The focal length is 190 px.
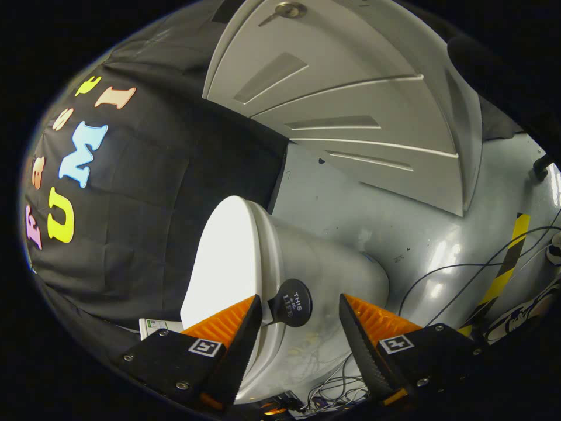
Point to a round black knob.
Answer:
(292, 302)

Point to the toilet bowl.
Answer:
(325,275)

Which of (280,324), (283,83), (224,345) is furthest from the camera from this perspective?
(283,83)

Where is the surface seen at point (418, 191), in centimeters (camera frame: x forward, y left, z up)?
(29.7, -26.2, 4.6)

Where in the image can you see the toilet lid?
(227,256)

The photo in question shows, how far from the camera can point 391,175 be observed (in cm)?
30.9

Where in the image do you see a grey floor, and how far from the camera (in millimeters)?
(426, 234), 341 millimeters

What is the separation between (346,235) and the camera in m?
0.548

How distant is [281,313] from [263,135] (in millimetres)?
1151

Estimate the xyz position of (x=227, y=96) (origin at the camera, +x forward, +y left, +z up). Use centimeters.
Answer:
(28.4, 10.5, 24.1)

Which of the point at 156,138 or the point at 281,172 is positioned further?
the point at 281,172

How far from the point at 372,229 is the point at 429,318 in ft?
1.033

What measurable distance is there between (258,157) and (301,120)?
83.7 cm

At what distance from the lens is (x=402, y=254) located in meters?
0.378

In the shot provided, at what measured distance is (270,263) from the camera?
18.8cm

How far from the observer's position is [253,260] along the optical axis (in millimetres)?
184

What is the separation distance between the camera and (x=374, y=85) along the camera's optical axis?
0.111 m

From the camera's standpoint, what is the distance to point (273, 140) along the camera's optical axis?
1.141 metres

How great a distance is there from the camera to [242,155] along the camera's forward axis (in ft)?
3.376

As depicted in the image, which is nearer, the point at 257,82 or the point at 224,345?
the point at 224,345

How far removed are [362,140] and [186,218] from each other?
896 millimetres

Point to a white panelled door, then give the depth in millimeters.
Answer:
[343,99], 162 millimeters
